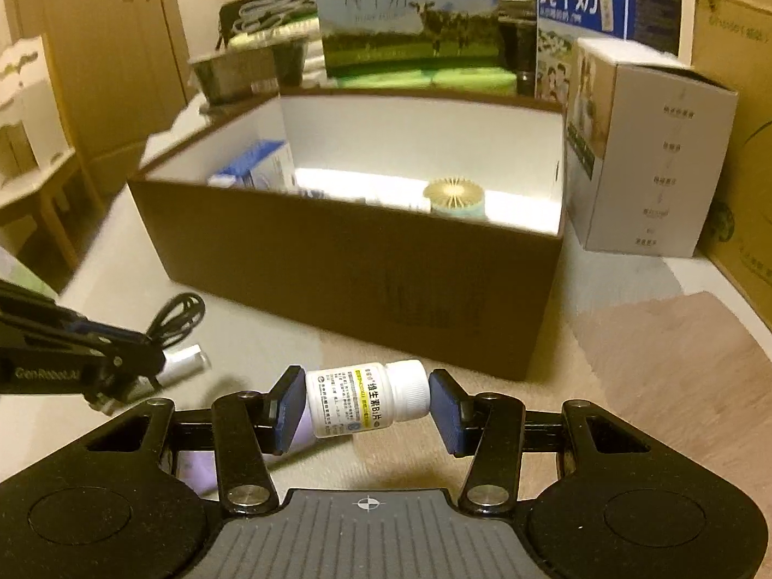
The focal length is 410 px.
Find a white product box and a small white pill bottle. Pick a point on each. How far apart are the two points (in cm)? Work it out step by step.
White product box: pixel (648, 127), depth ~ 26.1 cm
Small white pill bottle: pixel (369, 396), depth ~ 12.5 cm
Offset in the image plane ~ 28.3 cm
Depth offset = 26.1 - 12.5 = 13.6 cm
Total distance = sqrt(offset in the image plane**2 + depth offset**2) = sqrt(28.3**2 + 13.6**2) = 31.4 cm
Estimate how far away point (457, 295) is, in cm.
23.0
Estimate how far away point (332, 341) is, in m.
0.302
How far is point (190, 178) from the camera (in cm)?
37.6
